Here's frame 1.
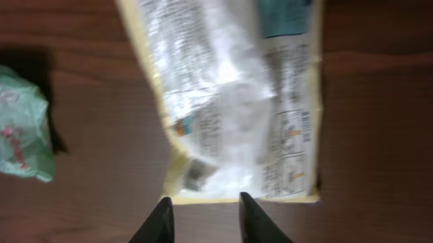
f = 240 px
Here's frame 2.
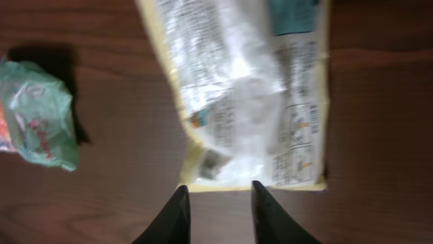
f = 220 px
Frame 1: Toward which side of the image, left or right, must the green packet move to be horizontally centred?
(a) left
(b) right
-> (b) right
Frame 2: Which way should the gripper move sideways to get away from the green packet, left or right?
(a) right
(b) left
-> (a) right
